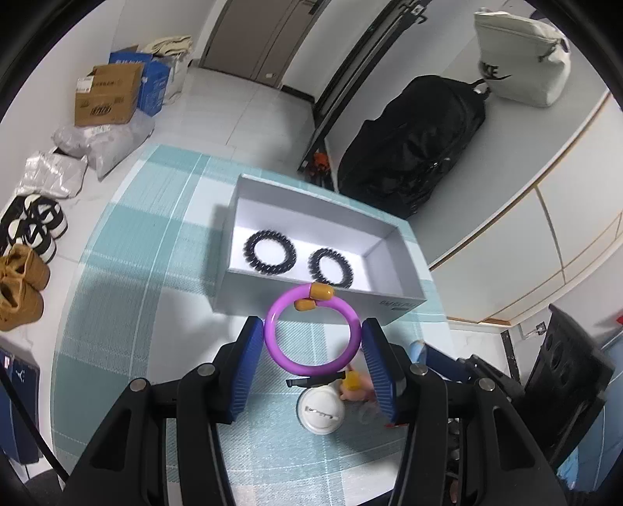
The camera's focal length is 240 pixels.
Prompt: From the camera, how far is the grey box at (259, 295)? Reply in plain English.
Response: Somewhere near 15.6 centimeters.

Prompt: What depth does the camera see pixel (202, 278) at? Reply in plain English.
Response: Depth: 18.3 centimeters.

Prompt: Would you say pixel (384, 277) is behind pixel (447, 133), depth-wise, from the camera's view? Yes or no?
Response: No

